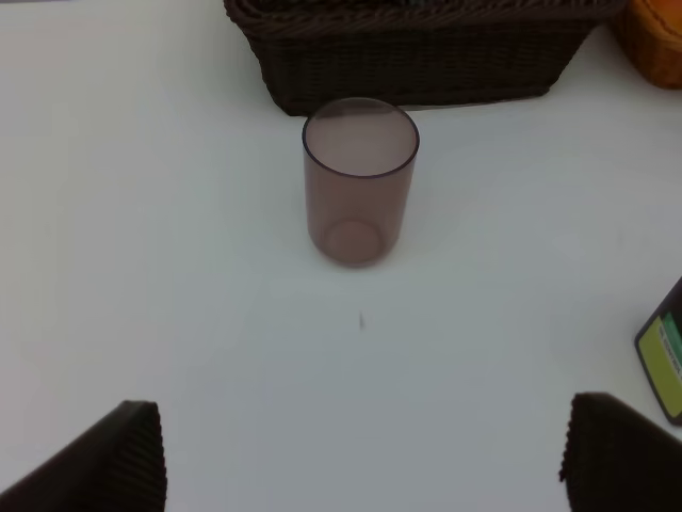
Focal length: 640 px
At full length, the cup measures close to 10.6cm.
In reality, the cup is 6.2cm wide.
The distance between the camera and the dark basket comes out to 47.4cm.
